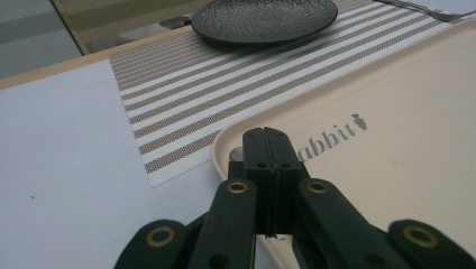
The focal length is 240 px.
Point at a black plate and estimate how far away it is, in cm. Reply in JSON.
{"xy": [241, 21], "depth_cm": 36.4}
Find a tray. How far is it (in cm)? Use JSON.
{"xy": [378, 127], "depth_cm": 19.6}
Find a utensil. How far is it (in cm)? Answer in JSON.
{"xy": [440, 16], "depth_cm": 34.0}
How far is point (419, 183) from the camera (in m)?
0.16
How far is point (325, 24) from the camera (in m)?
0.31
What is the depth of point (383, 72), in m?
0.25
